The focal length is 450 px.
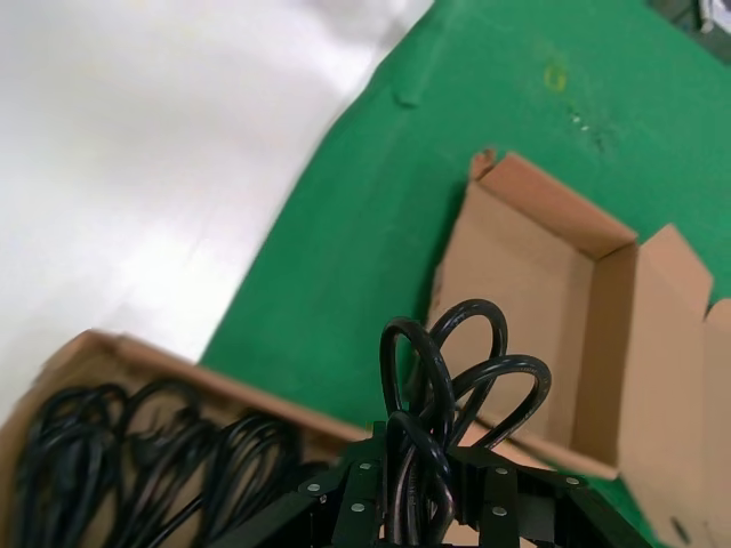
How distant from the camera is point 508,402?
40.7cm

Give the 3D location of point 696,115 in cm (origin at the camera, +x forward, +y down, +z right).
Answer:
(69.9, -25.5, 51.9)

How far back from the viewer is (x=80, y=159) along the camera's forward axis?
0.34 meters

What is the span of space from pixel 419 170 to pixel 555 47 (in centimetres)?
33.5

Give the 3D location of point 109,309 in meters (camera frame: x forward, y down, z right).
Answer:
(0.320, 0.024, -0.187)

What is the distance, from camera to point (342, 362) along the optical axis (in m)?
0.36

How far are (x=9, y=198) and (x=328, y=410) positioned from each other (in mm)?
279

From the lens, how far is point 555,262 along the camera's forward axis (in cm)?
48.8

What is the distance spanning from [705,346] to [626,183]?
0.22 m

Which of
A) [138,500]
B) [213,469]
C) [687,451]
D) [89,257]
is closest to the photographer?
[138,500]

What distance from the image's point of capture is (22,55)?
0.35m

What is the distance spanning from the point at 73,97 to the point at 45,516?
0.30 m

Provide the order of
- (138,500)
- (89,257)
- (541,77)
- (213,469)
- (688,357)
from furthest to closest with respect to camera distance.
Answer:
(541,77) → (688,357) → (89,257) → (213,469) → (138,500)

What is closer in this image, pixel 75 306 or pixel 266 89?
pixel 75 306

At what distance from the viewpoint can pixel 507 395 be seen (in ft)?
1.35

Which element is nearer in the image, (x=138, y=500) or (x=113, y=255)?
(x=138, y=500)

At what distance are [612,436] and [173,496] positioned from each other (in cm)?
35.7

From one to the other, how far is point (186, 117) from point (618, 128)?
1.819 feet

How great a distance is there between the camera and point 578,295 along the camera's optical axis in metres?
0.49

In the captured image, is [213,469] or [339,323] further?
[339,323]

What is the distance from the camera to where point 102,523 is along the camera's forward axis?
0.27m

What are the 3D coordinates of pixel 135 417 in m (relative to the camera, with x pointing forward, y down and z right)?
(0.299, 0.095, -0.156)

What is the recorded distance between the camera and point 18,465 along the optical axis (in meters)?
0.25
